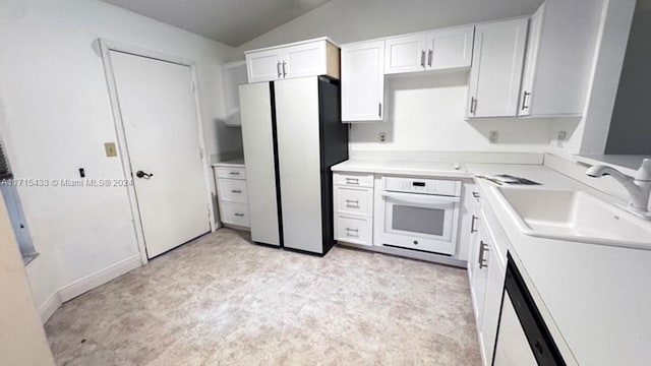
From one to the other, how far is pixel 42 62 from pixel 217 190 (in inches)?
75.0

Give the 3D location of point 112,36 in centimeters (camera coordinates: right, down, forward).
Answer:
(-184, -127, 226)

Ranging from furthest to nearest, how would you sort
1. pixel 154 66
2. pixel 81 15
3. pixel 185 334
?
1. pixel 154 66
2. pixel 81 15
3. pixel 185 334

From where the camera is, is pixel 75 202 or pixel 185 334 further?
pixel 75 202

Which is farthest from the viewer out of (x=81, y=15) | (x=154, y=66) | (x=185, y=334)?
(x=154, y=66)

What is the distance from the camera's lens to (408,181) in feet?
7.83

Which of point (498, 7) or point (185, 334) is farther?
point (498, 7)

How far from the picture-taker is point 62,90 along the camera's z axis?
1.98 meters

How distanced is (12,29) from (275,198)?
2198 millimetres

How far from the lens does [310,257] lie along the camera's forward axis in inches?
106

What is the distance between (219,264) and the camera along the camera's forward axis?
2.60m

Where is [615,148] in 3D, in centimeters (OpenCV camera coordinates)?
(197, -23, 178)

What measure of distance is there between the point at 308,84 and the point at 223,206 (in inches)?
77.8

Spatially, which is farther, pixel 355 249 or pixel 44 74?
pixel 355 249

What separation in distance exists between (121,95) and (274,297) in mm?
2221

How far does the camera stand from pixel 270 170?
272 centimetres

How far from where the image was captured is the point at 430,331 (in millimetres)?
1692

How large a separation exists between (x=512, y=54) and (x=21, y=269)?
9.92 ft

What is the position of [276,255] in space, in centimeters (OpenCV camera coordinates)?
(-52, 77, 276)

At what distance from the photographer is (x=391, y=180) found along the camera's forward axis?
8.05 feet

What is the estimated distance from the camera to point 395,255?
265 centimetres

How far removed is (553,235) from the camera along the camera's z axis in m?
0.89

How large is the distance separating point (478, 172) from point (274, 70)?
2.16 metres
